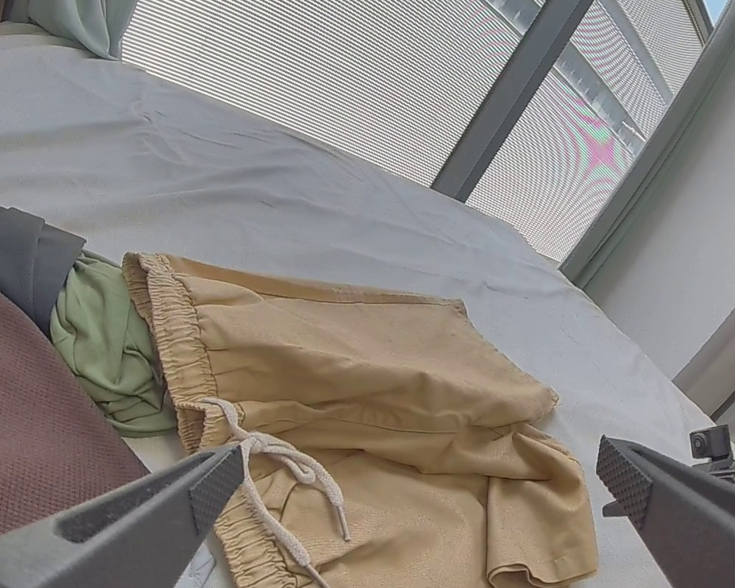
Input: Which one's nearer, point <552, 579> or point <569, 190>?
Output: Point <552, 579>
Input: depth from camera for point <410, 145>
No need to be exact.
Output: 141 cm
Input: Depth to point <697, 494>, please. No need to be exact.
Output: 5 cm
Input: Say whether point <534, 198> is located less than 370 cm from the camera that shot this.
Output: Yes
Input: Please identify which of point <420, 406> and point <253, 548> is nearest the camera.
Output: Point <253, 548>
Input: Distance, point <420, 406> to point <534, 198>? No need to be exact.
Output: 167 cm
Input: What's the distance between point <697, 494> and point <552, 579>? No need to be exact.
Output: 29 cm
